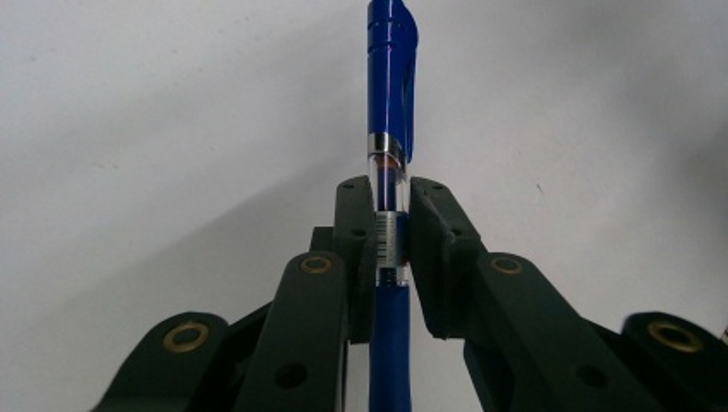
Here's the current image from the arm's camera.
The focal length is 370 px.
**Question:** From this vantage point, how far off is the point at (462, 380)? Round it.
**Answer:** 0.15 m

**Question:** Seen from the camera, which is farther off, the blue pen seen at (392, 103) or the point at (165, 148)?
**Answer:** The point at (165, 148)

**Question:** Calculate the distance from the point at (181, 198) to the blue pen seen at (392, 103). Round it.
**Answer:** 0.08 m

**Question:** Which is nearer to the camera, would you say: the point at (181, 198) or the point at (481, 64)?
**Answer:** The point at (181, 198)

